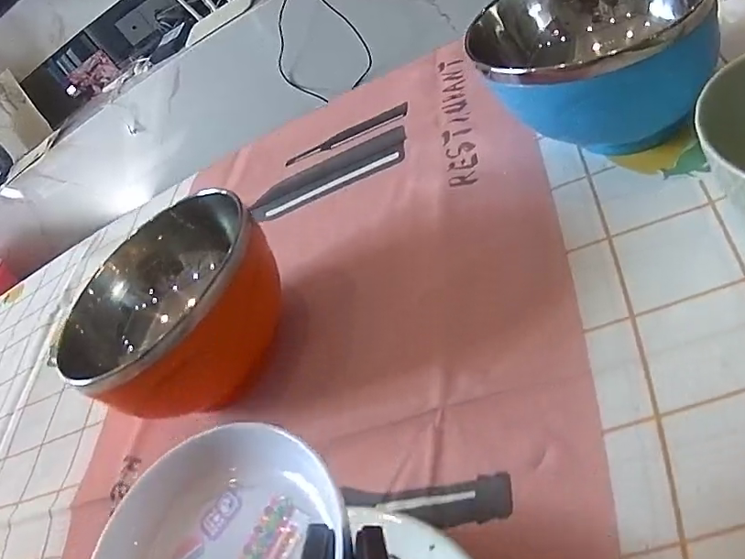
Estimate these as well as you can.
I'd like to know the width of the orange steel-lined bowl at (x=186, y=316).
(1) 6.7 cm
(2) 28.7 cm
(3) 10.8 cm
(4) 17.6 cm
3

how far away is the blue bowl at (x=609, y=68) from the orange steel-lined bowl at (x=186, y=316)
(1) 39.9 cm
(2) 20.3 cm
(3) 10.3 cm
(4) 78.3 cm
2

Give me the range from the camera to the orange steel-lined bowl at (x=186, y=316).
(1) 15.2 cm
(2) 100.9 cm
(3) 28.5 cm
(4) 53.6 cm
3

